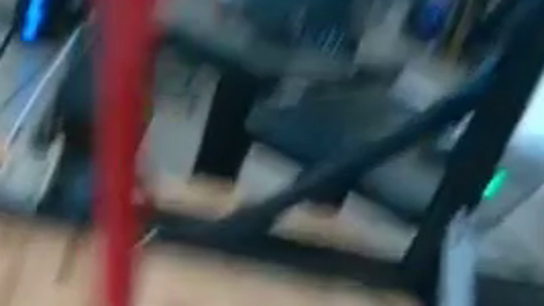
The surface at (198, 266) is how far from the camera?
65.6 cm
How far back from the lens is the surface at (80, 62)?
59.5 cm
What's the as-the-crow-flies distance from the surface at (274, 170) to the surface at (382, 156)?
31.9 cm
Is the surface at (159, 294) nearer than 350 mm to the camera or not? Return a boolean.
false
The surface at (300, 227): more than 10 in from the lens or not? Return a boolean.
true
